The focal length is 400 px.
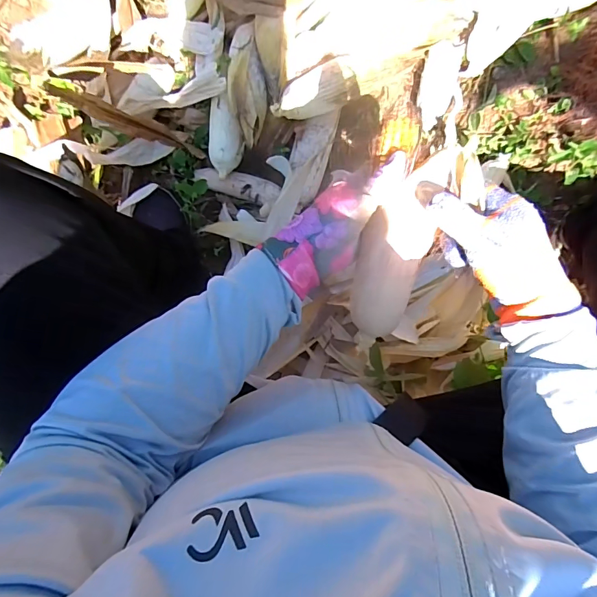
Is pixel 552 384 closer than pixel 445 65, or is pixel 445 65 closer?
pixel 552 384

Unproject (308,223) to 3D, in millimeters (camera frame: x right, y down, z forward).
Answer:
(8, -63, 335)

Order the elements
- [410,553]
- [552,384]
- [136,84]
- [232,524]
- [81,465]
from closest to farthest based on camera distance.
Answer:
[410,553], [232,524], [81,465], [552,384], [136,84]

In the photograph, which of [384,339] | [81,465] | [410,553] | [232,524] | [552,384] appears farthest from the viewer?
[384,339]

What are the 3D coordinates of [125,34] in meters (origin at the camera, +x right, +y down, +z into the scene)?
(-0.295, -0.449, 0.676)

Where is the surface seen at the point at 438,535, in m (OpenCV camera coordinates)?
(0.043, 0.074, 0.123)

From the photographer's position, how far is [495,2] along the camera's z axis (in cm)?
60.5

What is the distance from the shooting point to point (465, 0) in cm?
59.0

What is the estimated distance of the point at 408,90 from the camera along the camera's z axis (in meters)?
0.65

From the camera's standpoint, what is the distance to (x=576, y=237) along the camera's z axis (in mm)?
600

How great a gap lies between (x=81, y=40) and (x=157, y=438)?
0.73 m

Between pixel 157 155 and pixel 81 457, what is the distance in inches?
23.31

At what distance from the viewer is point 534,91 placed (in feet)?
2.06

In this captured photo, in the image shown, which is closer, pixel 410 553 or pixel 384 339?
pixel 410 553

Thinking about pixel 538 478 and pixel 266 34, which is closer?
pixel 538 478

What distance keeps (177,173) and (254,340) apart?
506mm

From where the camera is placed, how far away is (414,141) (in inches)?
26.96

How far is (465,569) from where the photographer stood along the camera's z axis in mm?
115

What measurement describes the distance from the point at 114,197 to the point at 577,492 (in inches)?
29.41

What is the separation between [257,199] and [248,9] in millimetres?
283

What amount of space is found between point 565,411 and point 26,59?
0.86m

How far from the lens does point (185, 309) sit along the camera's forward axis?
322 millimetres

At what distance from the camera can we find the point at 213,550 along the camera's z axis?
155 mm
